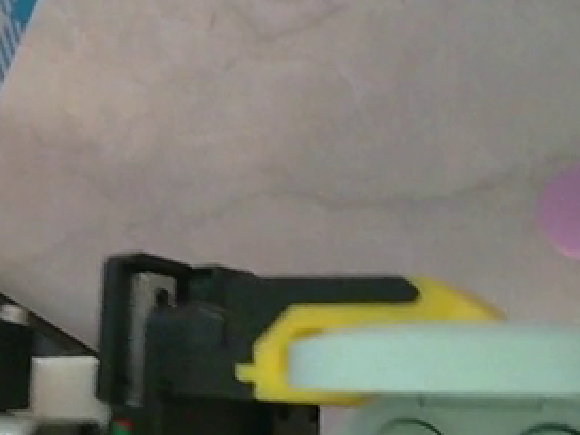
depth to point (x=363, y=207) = 45.7 centimetres
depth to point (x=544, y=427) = 15.2 centimetres
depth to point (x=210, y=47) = 56.2 centimetres
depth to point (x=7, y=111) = 68.3 centimetres
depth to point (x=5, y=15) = 74.7 centimetres
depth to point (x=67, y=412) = 17.9 centimetres
